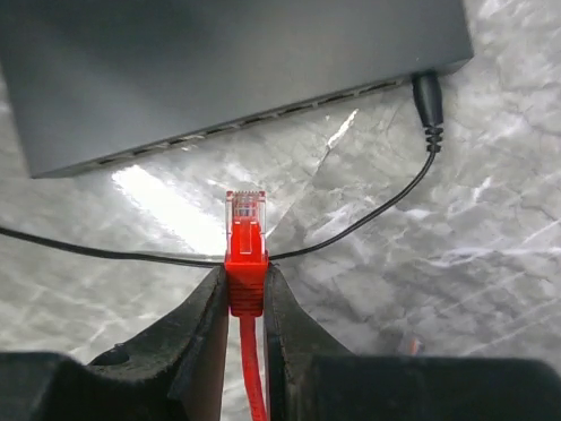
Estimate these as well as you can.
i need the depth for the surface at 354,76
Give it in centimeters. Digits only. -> 14.3
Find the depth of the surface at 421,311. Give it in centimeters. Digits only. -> 17.2
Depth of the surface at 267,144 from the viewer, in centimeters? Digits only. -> 17.4
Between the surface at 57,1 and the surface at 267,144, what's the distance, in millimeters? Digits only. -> 90
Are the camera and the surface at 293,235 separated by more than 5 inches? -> yes
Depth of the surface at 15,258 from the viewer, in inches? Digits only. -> 7.7
